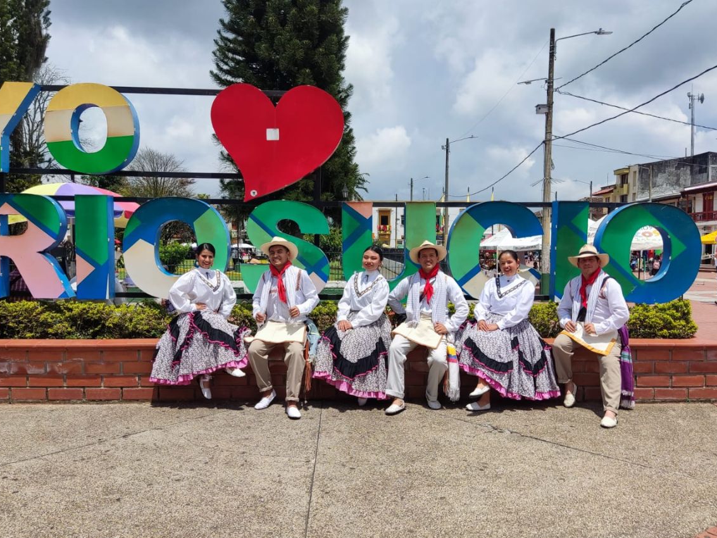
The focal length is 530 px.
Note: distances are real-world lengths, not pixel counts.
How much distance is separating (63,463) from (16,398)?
1787mm

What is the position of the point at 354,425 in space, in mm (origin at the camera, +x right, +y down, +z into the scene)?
(-38, 1304, 4406)

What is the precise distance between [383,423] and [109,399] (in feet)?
8.57

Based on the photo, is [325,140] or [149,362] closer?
[149,362]

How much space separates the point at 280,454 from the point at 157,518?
1.06m

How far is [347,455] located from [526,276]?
2933 millimetres

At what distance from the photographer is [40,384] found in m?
4.93

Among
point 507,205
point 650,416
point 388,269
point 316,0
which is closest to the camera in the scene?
point 650,416

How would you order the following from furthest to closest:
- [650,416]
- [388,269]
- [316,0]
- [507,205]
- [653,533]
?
1. [316,0]
2. [388,269]
3. [507,205]
4. [650,416]
5. [653,533]

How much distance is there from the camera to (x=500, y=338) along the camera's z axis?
4798 millimetres

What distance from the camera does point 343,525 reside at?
2888 millimetres

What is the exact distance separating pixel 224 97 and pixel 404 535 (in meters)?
4.89

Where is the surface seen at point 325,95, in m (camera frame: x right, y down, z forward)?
(-0.36, -1.92, 5.83)

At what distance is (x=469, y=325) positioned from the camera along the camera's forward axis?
5117mm

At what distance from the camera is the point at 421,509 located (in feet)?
10.0

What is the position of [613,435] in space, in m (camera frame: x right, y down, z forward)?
(2.04, 1.33, 4.24)

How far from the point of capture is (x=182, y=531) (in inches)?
110

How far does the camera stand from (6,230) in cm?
572

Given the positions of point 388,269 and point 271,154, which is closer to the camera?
point 271,154

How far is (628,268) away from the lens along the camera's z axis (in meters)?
5.61

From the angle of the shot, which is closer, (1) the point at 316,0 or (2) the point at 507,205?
(2) the point at 507,205

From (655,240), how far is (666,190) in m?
41.2

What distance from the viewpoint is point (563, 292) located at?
5.50 meters
